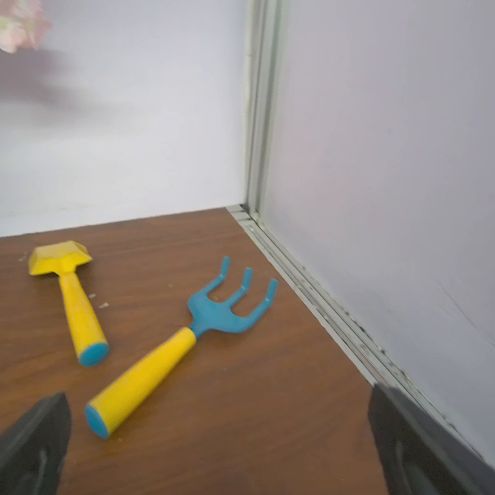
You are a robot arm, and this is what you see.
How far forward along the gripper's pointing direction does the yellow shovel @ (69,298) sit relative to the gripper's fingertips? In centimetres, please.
20.3 centimetres
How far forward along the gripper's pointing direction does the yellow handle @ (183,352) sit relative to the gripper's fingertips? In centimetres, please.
15.0 centimetres
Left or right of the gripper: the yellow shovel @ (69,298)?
Left
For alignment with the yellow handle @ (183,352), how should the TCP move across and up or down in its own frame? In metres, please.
Left by 0.023 metres and down by 0.135 metres
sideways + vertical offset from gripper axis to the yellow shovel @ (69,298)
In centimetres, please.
Left by 14.4 centimetres and down by 11.9 centimetres
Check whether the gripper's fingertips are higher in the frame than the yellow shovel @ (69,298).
No
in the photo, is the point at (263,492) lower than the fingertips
Yes
